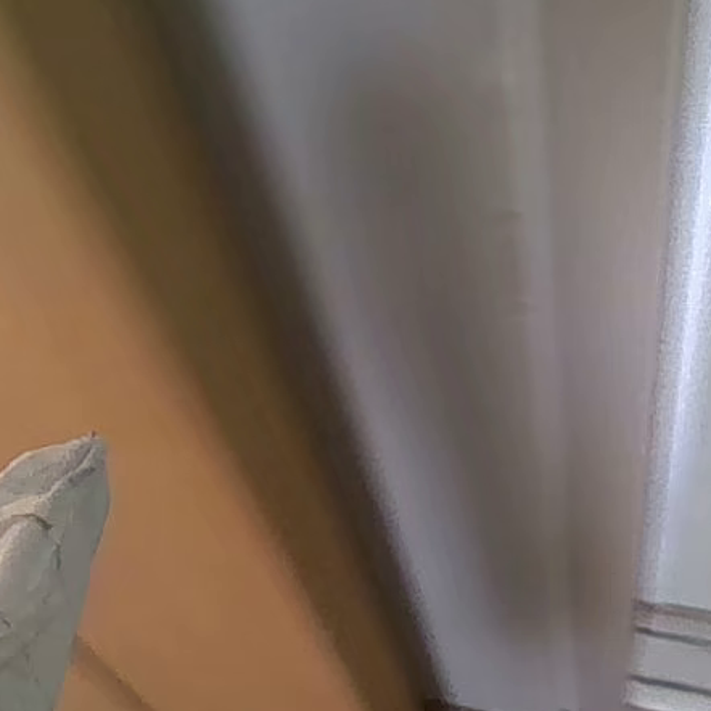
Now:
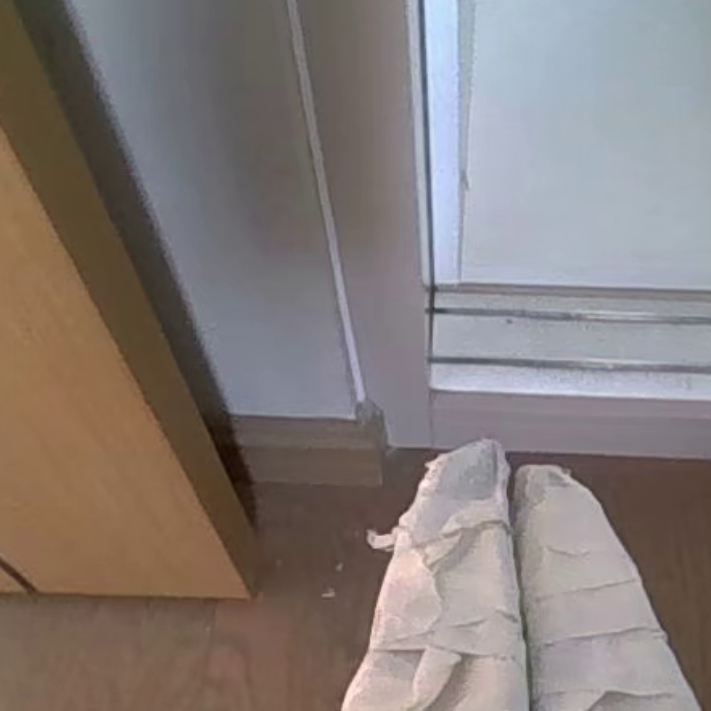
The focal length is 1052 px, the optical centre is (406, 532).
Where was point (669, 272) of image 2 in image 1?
out of view
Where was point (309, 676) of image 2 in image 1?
out of view
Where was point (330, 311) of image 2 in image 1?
[553, 662]
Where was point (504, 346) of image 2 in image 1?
[702, 673]
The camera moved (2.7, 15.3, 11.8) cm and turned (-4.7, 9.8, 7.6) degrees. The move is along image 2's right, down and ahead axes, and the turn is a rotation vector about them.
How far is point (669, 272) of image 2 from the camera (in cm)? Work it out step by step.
Same point in image 1: out of view, so can't triangulate
Depth ≈ 76.6 cm
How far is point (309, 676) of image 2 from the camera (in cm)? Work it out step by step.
Same point in image 1: out of view, so can't triangulate
Depth ≈ 71.9 cm
